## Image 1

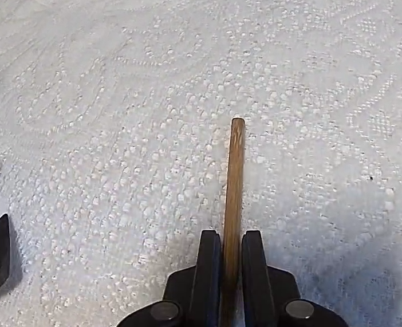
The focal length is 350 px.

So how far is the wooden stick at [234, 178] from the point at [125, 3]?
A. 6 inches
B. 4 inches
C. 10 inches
A
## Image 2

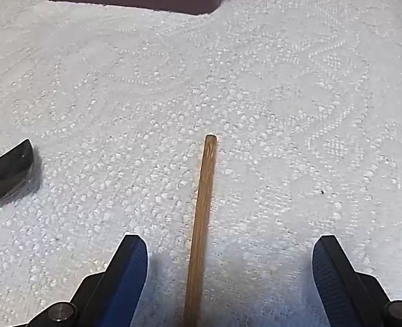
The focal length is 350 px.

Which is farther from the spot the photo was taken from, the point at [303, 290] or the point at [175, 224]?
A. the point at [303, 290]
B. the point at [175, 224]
B
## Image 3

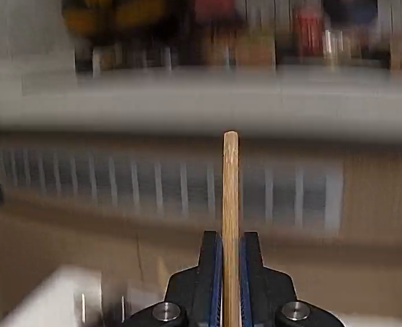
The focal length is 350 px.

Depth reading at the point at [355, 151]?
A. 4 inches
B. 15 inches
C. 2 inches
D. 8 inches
B
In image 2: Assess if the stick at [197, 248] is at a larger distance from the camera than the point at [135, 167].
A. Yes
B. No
B
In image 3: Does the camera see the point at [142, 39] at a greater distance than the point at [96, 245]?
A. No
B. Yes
B
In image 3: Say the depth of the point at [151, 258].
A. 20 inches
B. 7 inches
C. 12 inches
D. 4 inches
A
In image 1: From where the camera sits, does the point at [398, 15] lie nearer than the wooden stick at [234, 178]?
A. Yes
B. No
B
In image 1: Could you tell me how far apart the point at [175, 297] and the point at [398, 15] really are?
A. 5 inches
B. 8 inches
B
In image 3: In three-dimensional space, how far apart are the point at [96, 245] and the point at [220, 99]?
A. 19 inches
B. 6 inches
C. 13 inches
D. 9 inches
C
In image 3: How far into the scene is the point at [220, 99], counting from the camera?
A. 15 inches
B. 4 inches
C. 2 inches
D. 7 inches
A
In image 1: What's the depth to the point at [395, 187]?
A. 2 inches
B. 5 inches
B
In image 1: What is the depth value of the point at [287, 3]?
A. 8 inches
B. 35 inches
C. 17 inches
A
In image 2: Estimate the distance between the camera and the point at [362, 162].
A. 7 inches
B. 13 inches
A
